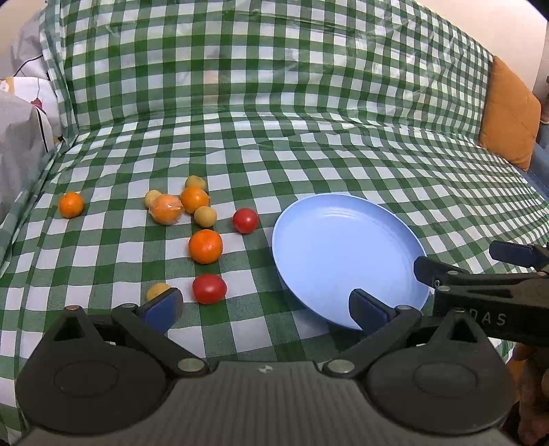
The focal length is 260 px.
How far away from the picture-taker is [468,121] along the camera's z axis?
0.703m

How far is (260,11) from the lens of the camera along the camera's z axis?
414mm

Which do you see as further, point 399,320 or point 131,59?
point 131,59

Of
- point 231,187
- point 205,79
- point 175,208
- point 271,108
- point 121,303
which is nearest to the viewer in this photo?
point 121,303

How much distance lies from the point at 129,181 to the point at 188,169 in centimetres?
9.7

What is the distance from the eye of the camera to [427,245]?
33.7 centimetres

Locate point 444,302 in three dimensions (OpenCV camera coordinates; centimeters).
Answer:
(9.2, 3.8, 10.6)

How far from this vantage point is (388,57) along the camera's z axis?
0.534m

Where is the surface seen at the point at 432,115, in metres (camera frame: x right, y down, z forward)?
(0.550, -0.377, 0.658)

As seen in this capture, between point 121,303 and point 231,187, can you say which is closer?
point 121,303

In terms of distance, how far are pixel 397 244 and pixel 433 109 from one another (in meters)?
0.643

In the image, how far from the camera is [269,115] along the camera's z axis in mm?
548

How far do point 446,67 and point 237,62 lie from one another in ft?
2.282

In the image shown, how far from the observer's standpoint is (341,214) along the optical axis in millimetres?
351

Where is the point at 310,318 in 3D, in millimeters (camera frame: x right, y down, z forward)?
(43, 90, 244)

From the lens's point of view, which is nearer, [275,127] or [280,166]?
[280,166]

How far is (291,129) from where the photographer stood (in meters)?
0.514

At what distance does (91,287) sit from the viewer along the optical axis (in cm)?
23.0

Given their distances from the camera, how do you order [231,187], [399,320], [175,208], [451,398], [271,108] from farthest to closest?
[271,108] → [231,187] → [175,208] → [399,320] → [451,398]

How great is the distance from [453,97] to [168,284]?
3.283 feet

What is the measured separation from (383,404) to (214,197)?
0.344m

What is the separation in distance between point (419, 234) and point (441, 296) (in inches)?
11.21

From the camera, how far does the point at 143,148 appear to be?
0.426 metres
